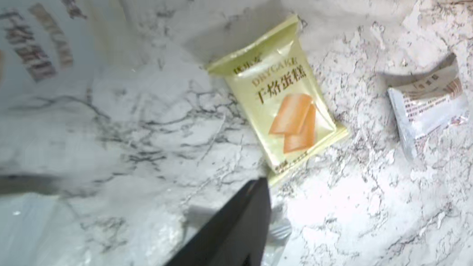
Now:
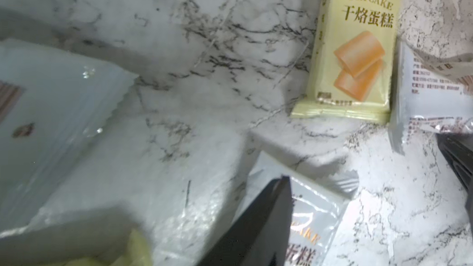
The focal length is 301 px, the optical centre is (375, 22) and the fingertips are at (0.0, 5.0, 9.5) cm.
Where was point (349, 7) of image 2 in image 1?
[259, 92]
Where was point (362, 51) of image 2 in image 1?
[292, 112]
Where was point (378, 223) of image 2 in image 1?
[325, 252]
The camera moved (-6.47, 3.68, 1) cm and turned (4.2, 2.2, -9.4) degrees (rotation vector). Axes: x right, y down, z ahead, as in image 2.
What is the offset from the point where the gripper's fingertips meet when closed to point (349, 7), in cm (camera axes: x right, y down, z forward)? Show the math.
In image 1: (259, 92)
Lens distortion: small
Without the rotation = (259, 92) rotated by (-4.2, -2.2, 9.4) degrees = (231, 95)
Parallax in x = 231 - 349 = -118 px
Pixels from centre = 231 - 375 = -144 px
Depth = (focal length * move right - pixels from centre * move ahead) / parallax = (301 * (-6.47) - (-144) * 1) / (-118) = (-1947.47 - (-144)) / (-118) = -1803.47 / (-118) = 15.3 cm
Right of the camera = (x - centre x) * depth / focal length = (349 - 375) * 15.3 / 301 = -1.3 cm
Down from the camera = (y - centre y) * depth / focal length = (7 - 22) * 15.3 / 301 = -0.8 cm
Offset = (right, down, depth) - fingertips = (-1.3, -0.8, 15.3) - (0.0, 5.0, 9.5) = (-1.3, -5.8, 5.8) cm
Would the fingertips close on that exact spot? no
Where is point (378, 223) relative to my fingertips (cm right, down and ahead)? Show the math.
In image 1: (325, 252)
Lens distortion: small
Without the rotation = (325, 252) rotated by (-4.2, -2.2, 9.4) degrees = (268, 278)
Parallax in x = 268 - 378 = -110 px
Pixels from centre = 268 - 375 = -107 px
Depth = (focal length * move right - pixels from centre * move ahead) / parallax = (301 * (-6.47) - (-107) * 1) / (-110) = (-1947.47 - (-107)) / (-110) = -1840.47 / (-110) = 16.7 cm
Right of the camera ≈ 0.1 cm
Down from the camera ≈ 10.4 cm
Offset = (right, down, depth) - fingertips = (0.1, 10.4, 16.7) - (0.0, 5.0, 9.5) = (0.1, 5.4, 7.2) cm
Would the fingertips close on that exact spot? no
